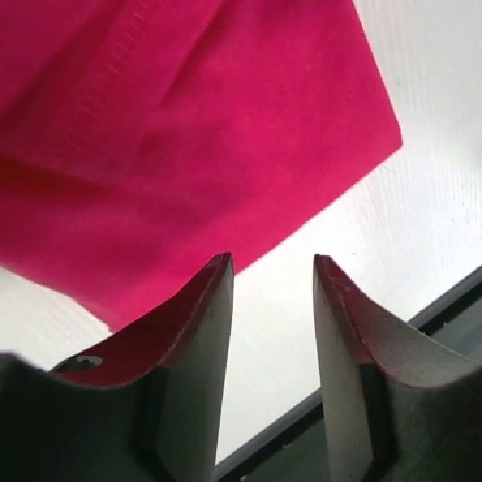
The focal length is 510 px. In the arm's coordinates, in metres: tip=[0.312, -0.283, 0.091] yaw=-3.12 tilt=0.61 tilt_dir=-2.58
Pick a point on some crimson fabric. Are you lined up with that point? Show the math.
Crimson fabric: pixel (119, 81)
Where the gripper would land if lowered straight down: (193, 193)
Error right in the image: about -0.025 m
Error up in the image: about 0.053 m
Image right, in the arm's axes = (cos(yaw), sin(yaw)) = (cos(-3.12), sin(-3.12)) = (-1.000, -0.022)
Image up, in the arm's axes = (-sin(yaw), cos(yaw)) = (0.022, -1.000)
Move = error right * image right + error up * image up = -0.025 * (-1.000, -0.022) + 0.053 * (0.022, -1.000) = (0.026, -0.052) m
New position = tip + move = (0.312, -0.283) + (0.026, -0.052) = (0.338, -0.335) m
Length of the move = sqrt(0.026^2 + (-0.052)^2) = 0.058 m
Lined up (within 0.02 m)? 0.058 >= 0.02, so no
